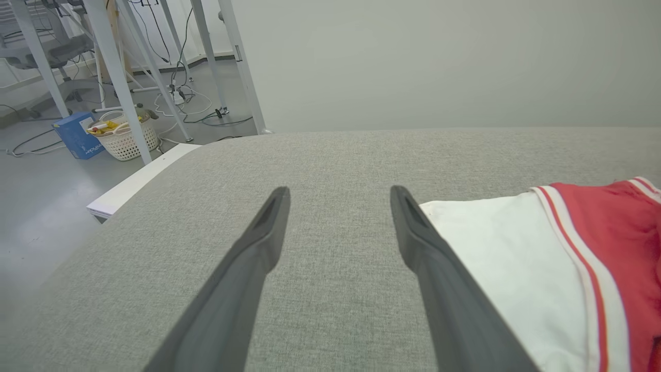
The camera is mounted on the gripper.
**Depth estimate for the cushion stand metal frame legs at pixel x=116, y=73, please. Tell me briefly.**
About 75.8 centimetres from the camera.

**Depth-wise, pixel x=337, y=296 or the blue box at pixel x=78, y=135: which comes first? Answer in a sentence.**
Pixel x=337, y=296 is in front.

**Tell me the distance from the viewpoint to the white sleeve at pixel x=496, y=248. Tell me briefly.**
Depth: 17.7 centimetres.

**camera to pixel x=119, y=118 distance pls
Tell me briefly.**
Close to 113.9 centimetres.

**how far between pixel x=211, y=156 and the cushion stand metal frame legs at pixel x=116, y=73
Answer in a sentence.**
That's roughly 69.1 centimetres.

